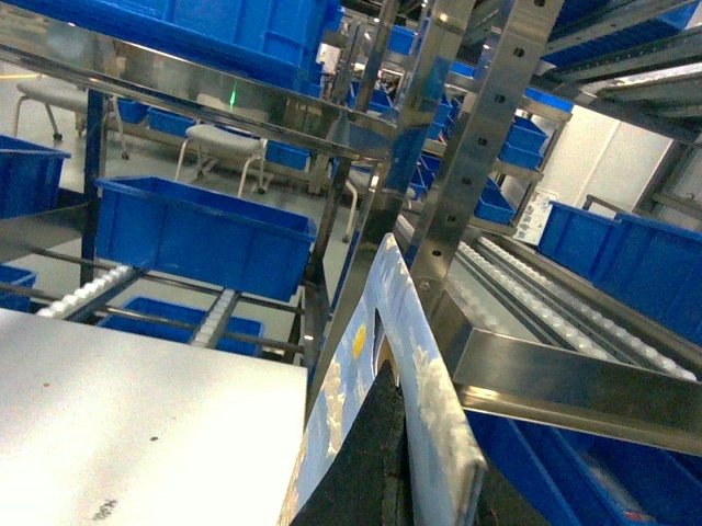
Operator: In terms of depth, which comes first from the camera: point (370,424) or point (372,214)?
A. point (370,424)
B. point (372,214)
Robot: A
Operator: the depth at point (636,313)?
A. 173 centimetres
B. 85 centimetres
C. 121 centimetres
D. 246 centimetres
Robot: B
Operator: I need to know which of point (438,184) and point (618,83) is farther from the camera.
A. point (438,184)
B. point (618,83)
Robot: B
Operator: the depth at point (387,118)?
A. 20 centimetres
B. 50 centimetres
C. 80 centimetres
D. 31 centimetres
Robot: B
